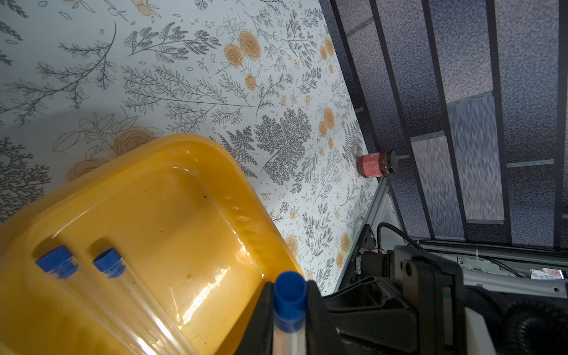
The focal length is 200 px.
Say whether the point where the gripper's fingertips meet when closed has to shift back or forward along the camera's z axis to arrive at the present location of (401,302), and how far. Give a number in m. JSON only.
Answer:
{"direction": "forward", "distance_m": 0.041}

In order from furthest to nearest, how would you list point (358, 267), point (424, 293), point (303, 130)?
point (358, 267) > point (303, 130) > point (424, 293)

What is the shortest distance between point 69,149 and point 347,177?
455 mm

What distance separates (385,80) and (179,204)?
55.3cm

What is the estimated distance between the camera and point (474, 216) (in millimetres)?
580

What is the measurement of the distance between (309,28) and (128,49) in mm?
358

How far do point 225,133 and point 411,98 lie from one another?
492mm

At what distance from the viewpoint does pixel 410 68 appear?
0.482 m

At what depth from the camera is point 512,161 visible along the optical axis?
0.470m

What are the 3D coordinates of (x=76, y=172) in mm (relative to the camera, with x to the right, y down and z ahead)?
(-171, -3, 161)

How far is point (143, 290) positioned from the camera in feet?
0.596

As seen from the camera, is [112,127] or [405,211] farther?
[405,211]

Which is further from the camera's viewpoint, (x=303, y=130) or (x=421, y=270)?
(x=303, y=130)

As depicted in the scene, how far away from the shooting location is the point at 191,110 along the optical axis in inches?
9.13

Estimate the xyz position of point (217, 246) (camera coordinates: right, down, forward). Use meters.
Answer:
(-0.082, 0.078, 0.237)

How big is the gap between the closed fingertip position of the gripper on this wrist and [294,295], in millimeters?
15

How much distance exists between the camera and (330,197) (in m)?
0.424

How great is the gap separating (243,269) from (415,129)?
1.804 ft

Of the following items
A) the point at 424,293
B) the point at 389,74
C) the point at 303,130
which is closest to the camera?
the point at 424,293

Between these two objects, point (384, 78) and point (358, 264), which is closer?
point (358, 264)

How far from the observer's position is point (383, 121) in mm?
580

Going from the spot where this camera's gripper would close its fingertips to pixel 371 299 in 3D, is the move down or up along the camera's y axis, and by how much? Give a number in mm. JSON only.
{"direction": "down", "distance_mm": 46}

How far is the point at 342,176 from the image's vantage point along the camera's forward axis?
1.536ft

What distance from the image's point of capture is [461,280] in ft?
0.404

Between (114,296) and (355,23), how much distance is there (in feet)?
2.104

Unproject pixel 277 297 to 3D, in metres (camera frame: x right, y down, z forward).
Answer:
(-0.004, 0.044, 0.078)

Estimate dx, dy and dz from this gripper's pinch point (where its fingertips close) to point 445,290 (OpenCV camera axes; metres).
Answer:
(0.097, 0.015, 0.027)
